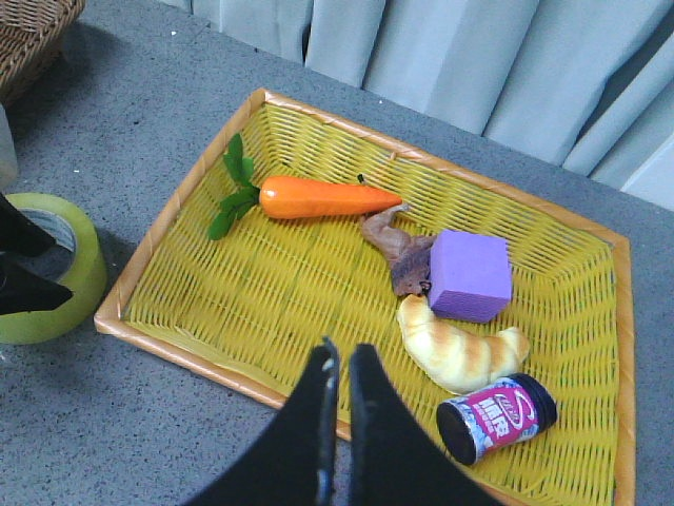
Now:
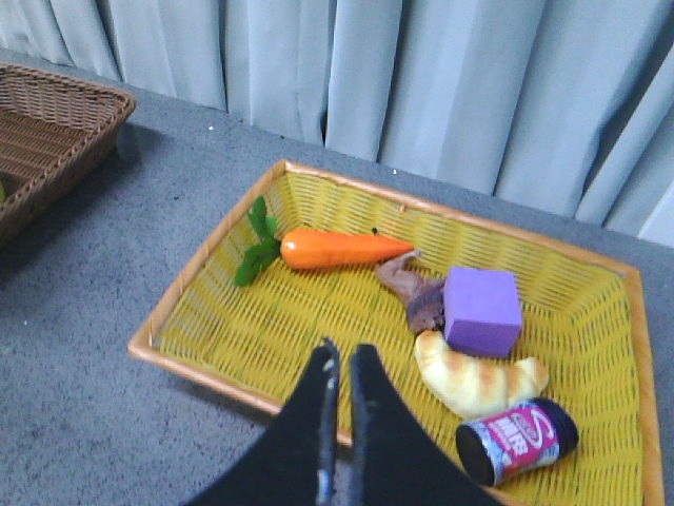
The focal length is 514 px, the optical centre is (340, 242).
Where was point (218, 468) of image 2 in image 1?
[195, 441]
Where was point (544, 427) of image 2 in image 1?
[526, 409]
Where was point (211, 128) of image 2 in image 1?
[173, 32]
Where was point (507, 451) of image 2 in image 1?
[489, 434]
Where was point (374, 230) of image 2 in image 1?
[360, 177]
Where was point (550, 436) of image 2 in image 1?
[531, 418]
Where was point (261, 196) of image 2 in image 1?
[237, 134]
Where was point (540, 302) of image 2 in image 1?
[525, 263]
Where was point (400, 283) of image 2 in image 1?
[387, 241]
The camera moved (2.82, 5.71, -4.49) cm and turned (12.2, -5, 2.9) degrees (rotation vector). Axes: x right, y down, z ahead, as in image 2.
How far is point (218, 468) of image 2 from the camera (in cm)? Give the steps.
Match in image 1: (195, 441)
Lens distortion: small
With the camera's turn undone = (195, 441) rotated by (-12.2, 5, -2.9) degrees = (243, 581)
Shift in y = 581 - 468 = 113 px
Pixels from centre = 581 - 242 = 339 px
Depth = (focal length · move down - pixels from centre · move ahead) / shift = (514 · 5.71 - 339 · (-4.49)) / 113 = (2934.94 - (-1522.11)) / 113 = 4457.05 / 113 = 39.4 cm
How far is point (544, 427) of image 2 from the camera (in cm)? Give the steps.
Match in image 1: (526, 409)
Lens distortion: small
With the camera's turn undone = (526, 409) rotated by (-12.2, 5, -2.9) degrees = (613, 538)
Shift in y = 538 - 427 = 111 px
Pixels from centre = 538 - 242 = 296 px
Depth = (focal length · move down - pixels from centre · move ahead) / shift = (514 · 5.71 - 296 · (-4.49)) / 111 = (2934.94 - (-1329.04)) / 111 = 4263.98 / 111 = 38.4 cm
